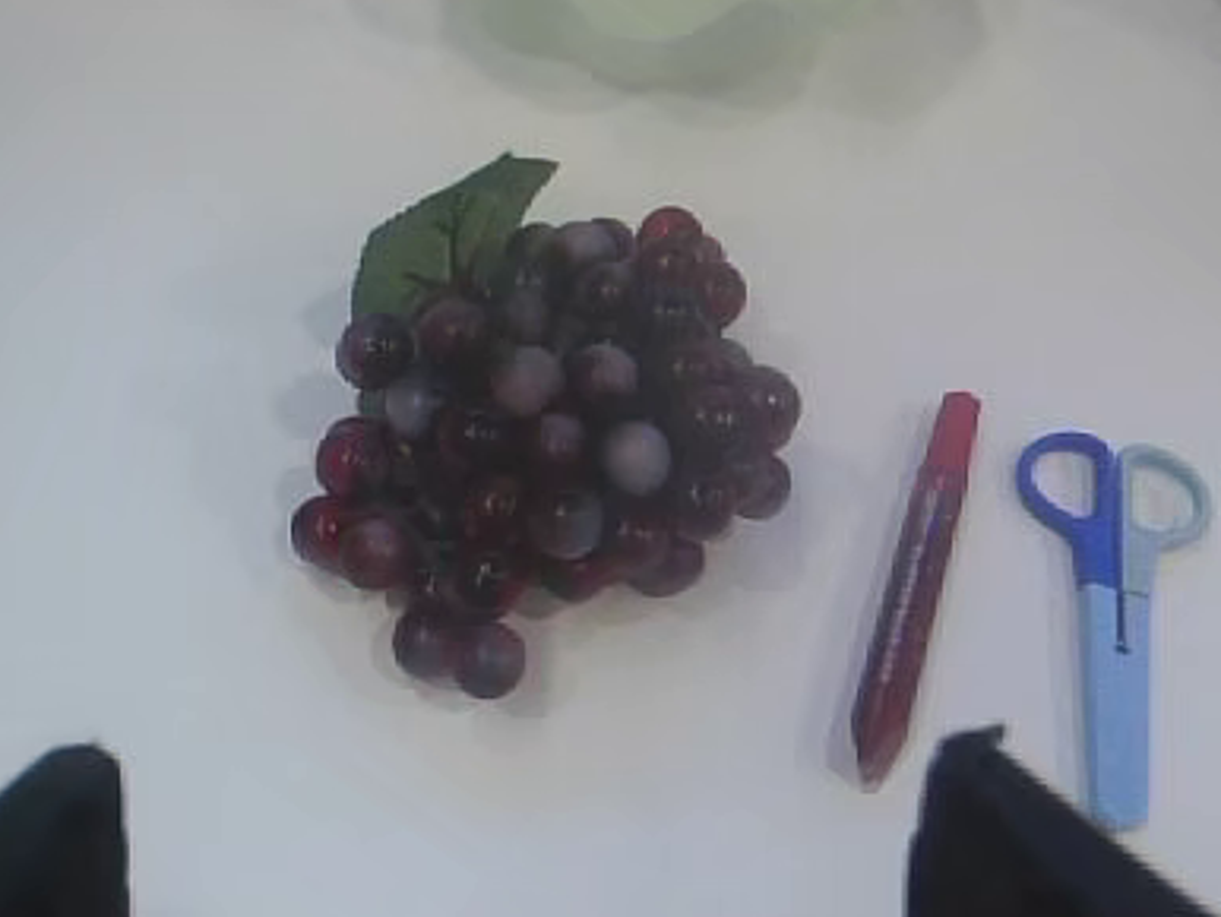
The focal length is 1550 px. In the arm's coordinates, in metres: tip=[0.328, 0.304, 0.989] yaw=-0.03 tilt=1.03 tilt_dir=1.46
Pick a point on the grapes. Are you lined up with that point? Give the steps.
Grapes: at (548, 450)
Where the gripper would land if lowered vertically: below the image
Gap right in the image ≈ 0.033 m
Gap up in the image ≈ 0.174 m
Image right, in the arm's axes = (cos(yaw), sin(yaw)) = (cos(-0.03), sin(-0.03)) = (1.000, -0.030)
Image up, in the arm's axes = (-sin(yaw), cos(yaw)) = (0.030, 1.000)
Move = gap right × image right + gap up × image up = 0.033 × (1.000, -0.030) + 0.174 × (0.030, 1.000) = (0.038, 0.173) m
Goal = tip + move = (0.328, 0.304) + (0.038, 0.173) = (0.366, 0.477) m
Length of the move = √(0.038² + 0.173²) = 0.177 m
Lined up (within 0.02 m)? 0.177 ≥ 0.02, so no
